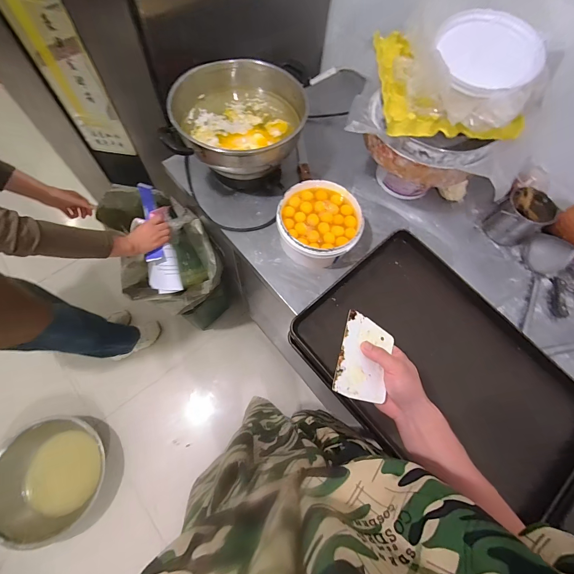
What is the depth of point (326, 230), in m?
0.712
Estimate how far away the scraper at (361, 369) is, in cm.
44.7
